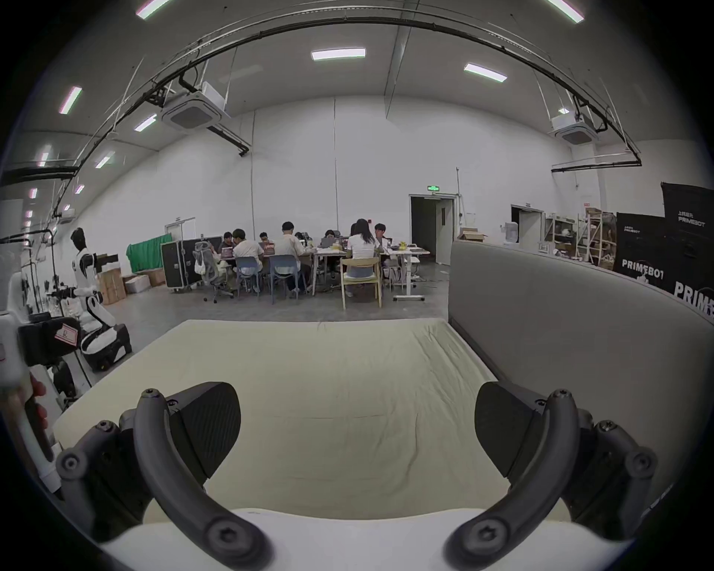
1. What's the depth to the spot at (194,262)? Round it. Tell me briefly.
The spot at (194,262) sits about 4.5 m away.
2. What's the depth to the spot at (206,167)? Round it. Tell me briefly.
The spot at (206,167) sits about 5.2 m away.
3. What's the depth to the spot at (302,143)? Round it. Tell me briefly.
The spot at (302,143) sits about 5.2 m away.
4. What's the depth to the spot at (291,176)? Round it. Tell me briefly.
The spot at (291,176) sits about 5.4 m away.
